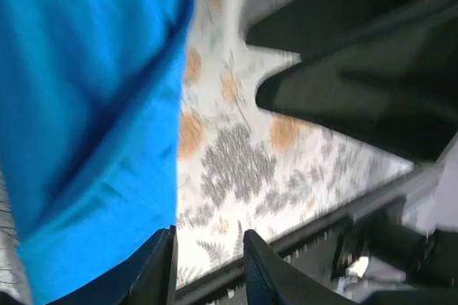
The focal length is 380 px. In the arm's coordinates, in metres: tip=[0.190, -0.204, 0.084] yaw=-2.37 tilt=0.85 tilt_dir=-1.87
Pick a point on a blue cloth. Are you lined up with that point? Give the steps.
Blue cloth: pixel (79, 30)
Where the gripper would land if lowered straight down: (130, 186)
Offset right in the image ≈ -0.013 m
Offset up in the image ≈ 0.071 m
Image right, in the arm's axes = (cos(yaw), sin(yaw)) = (cos(-2.37), sin(-2.37)) = (-0.717, -0.697)
Image up, in the arm's axes = (-sin(yaw), cos(yaw)) = (0.697, -0.717)
Move = offset right · image right + offset up · image up = -0.013 · (-0.717, -0.697) + 0.071 · (0.697, -0.717) = (0.059, -0.042) m
Target = tip + move = (0.190, -0.204) + (0.059, -0.042) = (0.249, -0.246) m
Distance to move = √(0.059² + (-0.042)²) = 0.072 m
Lined up (within 0.02 m)? 0.072 ≥ 0.02, so no
